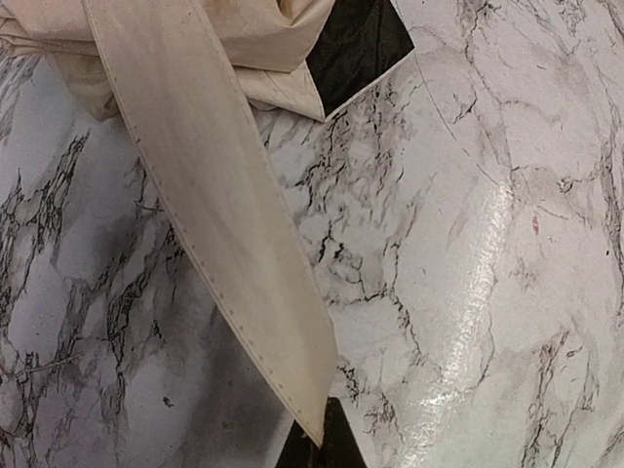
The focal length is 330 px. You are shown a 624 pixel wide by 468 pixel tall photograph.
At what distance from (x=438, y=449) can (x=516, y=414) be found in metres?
0.042

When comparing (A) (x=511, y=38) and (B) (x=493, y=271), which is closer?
(B) (x=493, y=271)

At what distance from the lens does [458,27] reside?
0.532 feet

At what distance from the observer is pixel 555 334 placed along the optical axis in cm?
12.9

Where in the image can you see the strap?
(210, 195)

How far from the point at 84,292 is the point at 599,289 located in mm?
265

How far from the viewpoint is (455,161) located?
144 millimetres

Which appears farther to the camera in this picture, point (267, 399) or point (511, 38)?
point (511, 38)

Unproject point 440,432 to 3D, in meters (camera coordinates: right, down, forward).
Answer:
(0.053, 0.084, 0.121)

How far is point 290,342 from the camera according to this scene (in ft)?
0.268

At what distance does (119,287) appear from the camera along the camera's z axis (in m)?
0.130

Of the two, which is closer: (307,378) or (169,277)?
(307,378)

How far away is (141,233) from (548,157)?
211mm

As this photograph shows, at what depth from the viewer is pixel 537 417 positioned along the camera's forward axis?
0.121 meters

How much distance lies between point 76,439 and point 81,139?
15.9 centimetres

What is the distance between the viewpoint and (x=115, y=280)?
0.130m

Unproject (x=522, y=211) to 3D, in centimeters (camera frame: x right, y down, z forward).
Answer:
(10.0, -1.5, 14.0)

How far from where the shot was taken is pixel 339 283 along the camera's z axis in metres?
0.132
